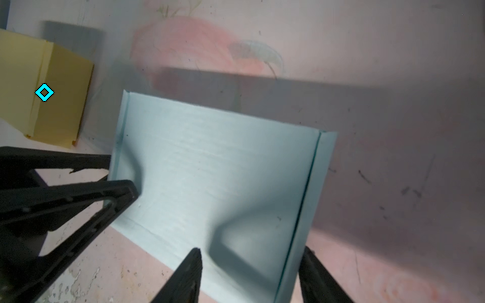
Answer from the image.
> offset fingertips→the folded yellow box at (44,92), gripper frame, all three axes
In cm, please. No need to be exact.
Move 22 cm to the left, 6 cm up and 14 cm forward.
